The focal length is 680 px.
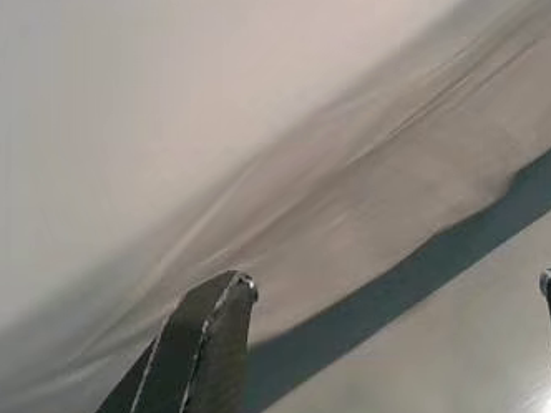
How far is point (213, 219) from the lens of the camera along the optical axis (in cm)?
51.6

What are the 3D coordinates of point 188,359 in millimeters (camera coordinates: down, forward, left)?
(18, 82, 10)

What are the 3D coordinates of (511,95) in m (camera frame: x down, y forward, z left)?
(-0.095, 0.558, -0.202)

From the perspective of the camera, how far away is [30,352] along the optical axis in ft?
1.596

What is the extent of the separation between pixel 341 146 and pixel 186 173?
0.390ft

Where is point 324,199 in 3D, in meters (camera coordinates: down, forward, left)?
(-0.005, 0.552, -0.041)

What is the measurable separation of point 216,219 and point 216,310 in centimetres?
42.7

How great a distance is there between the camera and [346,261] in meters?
0.620

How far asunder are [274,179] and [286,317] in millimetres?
181

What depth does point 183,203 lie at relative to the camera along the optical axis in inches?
19.61

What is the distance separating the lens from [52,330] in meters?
0.484

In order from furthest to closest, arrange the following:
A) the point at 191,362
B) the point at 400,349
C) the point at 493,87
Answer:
the point at 400,349, the point at 493,87, the point at 191,362

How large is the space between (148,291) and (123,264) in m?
0.027

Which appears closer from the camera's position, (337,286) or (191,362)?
(191,362)

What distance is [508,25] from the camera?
1.672 ft

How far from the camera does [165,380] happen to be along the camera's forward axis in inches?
3.16

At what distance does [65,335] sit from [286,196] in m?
0.189

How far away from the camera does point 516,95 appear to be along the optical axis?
0.561 m

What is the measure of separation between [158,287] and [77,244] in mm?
64

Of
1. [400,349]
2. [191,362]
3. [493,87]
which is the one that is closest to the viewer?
[191,362]

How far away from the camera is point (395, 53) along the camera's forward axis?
492 mm
